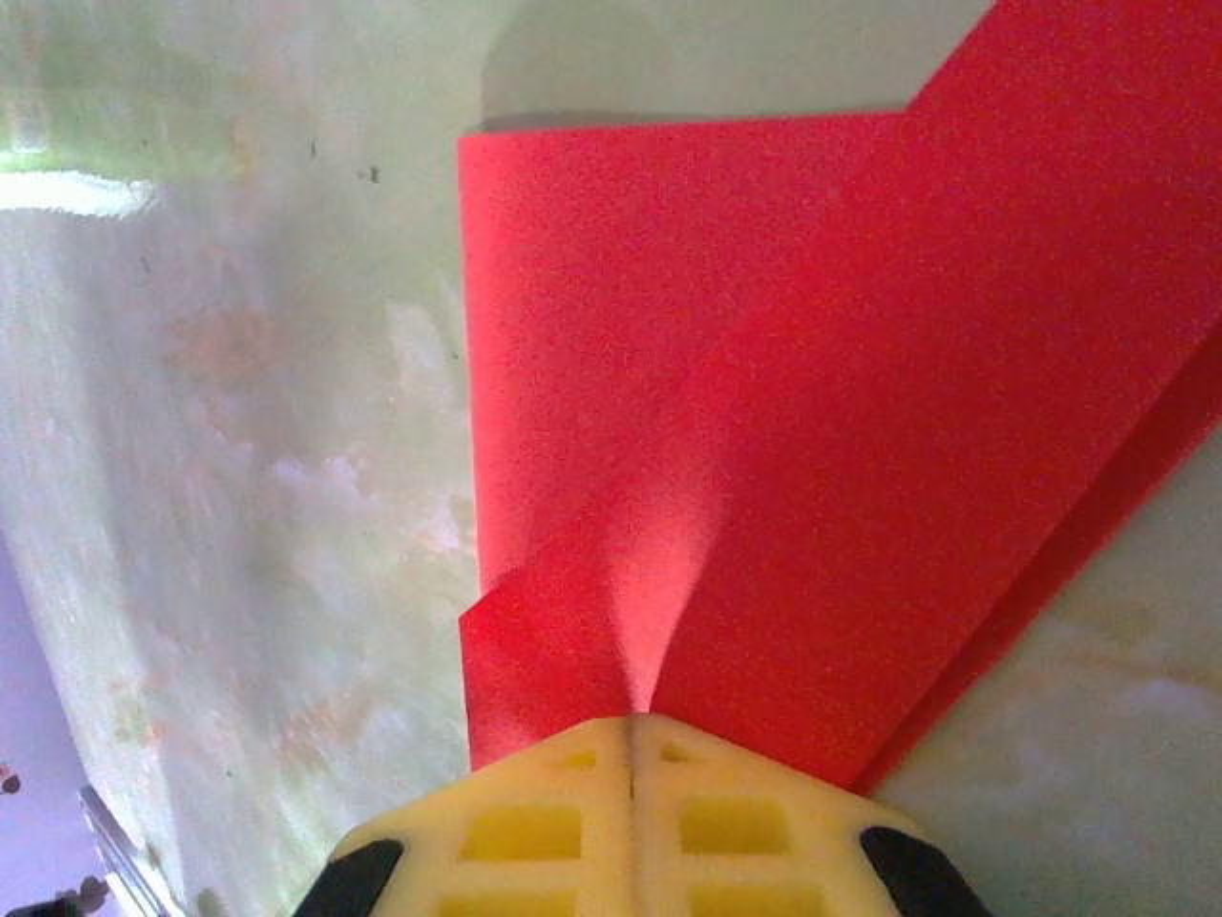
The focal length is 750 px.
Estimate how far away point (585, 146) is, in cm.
7.4
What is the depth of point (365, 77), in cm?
9.8
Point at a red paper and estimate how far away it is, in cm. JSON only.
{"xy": [944, 390], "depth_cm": 5.6}
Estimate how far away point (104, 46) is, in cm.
15.9
